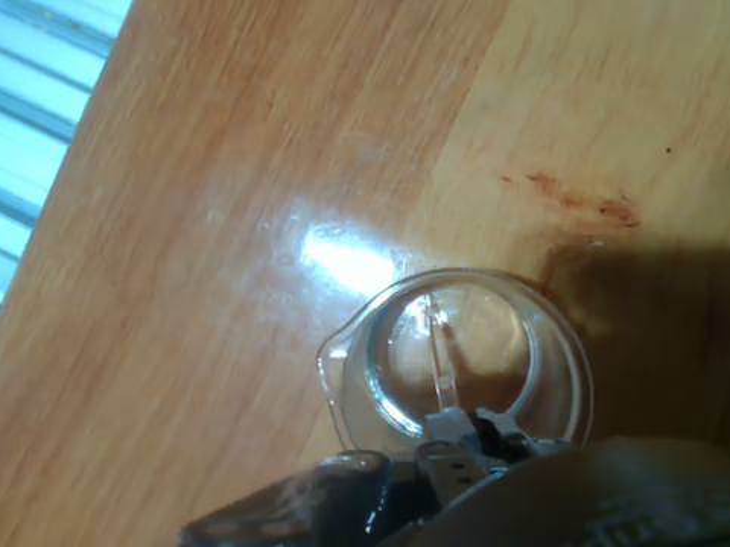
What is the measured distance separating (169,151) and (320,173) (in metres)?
0.074

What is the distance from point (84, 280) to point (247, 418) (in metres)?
0.104

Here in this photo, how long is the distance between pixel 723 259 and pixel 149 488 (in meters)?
0.283

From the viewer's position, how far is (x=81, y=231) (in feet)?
1.090

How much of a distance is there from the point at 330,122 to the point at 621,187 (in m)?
0.135

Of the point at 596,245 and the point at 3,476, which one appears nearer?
the point at 596,245

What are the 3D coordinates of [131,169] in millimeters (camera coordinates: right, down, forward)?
(-112, -50, 330)

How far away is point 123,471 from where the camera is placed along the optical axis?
33.0cm

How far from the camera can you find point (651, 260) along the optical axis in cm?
31.0

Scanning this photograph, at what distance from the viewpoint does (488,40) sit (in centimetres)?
31.6

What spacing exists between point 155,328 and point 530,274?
0.178 metres

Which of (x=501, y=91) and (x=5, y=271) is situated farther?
(x=5, y=271)

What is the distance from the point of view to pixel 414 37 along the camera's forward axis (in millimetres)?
319

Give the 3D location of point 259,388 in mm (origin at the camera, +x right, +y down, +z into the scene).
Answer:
(-50, 54, 324)

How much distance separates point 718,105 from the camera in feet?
1.009

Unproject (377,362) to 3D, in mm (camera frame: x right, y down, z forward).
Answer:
(6, 41, 318)

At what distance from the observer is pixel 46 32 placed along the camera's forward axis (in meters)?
0.335

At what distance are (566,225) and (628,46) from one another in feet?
0.275

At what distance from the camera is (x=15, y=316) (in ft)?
1.099

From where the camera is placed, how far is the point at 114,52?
0.331 metres
